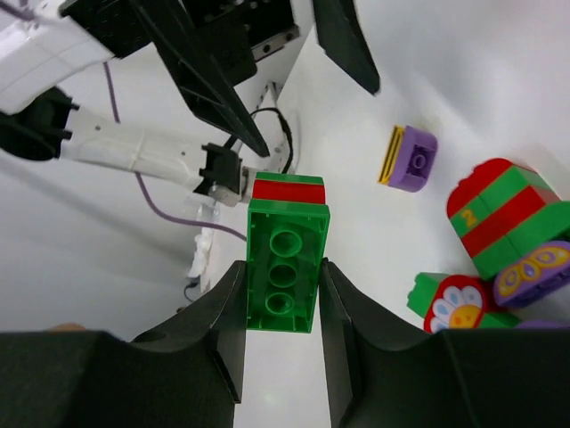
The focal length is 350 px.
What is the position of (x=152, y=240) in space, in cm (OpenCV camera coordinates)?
(-49.8, 7.9, 125.4)

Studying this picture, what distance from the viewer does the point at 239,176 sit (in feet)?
1.943

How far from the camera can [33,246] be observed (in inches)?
45.28

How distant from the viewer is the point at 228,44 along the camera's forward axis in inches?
9.60

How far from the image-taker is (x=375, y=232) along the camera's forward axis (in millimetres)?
411

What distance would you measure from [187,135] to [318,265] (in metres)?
0.881

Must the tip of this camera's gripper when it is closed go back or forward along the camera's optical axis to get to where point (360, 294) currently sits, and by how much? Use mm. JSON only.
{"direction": "back", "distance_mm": 46}

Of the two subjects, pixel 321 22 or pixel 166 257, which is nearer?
pixel 321 22

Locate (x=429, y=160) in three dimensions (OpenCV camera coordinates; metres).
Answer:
(0.138, -0.058, 0.348)

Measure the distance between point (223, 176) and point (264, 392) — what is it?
37.0 cm

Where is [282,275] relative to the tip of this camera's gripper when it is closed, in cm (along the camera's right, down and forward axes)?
(-0.1, 0.3, 0.1)

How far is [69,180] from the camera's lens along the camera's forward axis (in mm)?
1009

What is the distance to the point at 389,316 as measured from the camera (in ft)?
0.285

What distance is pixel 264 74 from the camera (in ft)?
2.777

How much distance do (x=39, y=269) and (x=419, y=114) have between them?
1.368 metres

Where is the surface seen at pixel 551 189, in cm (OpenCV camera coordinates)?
(18.4, -2.0, 24.5)

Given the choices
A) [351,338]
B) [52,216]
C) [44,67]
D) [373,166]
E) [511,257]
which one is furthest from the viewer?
[52,216]

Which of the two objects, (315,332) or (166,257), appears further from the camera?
(166,257)

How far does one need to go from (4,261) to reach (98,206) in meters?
0.409

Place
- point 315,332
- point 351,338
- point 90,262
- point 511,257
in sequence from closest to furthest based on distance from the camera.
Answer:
point 351,338 → point 511,257 → point 315,332 → point 90,262

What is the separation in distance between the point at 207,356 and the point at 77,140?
49.6 centimetres

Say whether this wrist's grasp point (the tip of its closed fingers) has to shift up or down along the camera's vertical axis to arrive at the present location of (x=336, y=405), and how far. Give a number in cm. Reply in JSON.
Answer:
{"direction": "down", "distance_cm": 3.5}

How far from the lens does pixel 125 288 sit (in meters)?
1.410

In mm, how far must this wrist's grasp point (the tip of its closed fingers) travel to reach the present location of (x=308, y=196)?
32

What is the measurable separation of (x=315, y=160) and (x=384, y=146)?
17.1 cm

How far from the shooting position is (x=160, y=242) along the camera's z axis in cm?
127.1

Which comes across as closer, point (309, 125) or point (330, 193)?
point (330, 193)
